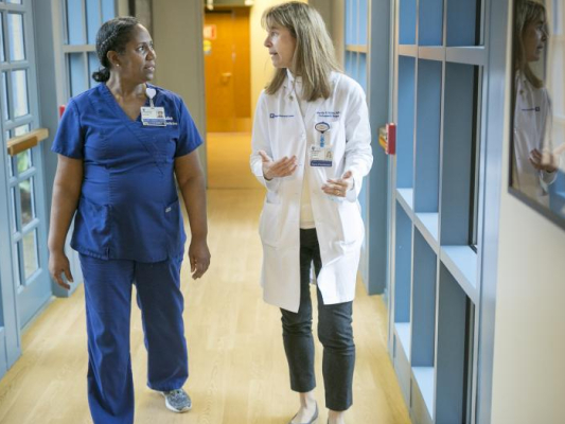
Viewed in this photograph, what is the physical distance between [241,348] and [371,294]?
1179mm

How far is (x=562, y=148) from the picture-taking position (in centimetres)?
137

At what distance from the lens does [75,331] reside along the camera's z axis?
4.36 meters

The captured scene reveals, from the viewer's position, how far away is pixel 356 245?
9.15ft

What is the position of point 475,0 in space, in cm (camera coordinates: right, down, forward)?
(61, -66, 250)

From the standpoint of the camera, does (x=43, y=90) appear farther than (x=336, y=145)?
Yes

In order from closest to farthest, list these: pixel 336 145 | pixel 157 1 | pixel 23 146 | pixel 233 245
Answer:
1. pixel 336 145
2. pixel 23 146
3. pixel 233 245
4. pixel 157 1

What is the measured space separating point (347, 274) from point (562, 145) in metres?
1.46

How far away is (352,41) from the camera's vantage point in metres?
6.12

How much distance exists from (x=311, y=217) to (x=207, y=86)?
39.8 feet

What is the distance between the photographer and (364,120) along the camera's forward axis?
276 centimetres

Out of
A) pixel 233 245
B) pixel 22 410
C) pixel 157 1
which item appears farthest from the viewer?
pixel 157 1

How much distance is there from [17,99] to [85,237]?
6.34ft

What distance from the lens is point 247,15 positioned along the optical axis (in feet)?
46.6

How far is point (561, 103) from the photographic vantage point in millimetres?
1372

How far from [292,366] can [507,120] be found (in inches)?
61.6

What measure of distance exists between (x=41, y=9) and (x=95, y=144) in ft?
7.06

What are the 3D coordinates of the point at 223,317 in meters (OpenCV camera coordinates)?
(-0.33, 0.59, 4.56)

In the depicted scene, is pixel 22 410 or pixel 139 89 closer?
pixel 139 89

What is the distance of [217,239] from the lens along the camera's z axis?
6427mm

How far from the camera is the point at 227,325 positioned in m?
4.42

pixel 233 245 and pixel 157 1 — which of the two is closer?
pixel 233 245

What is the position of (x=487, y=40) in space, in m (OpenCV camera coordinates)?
(0.50, -0.42, 1.96)
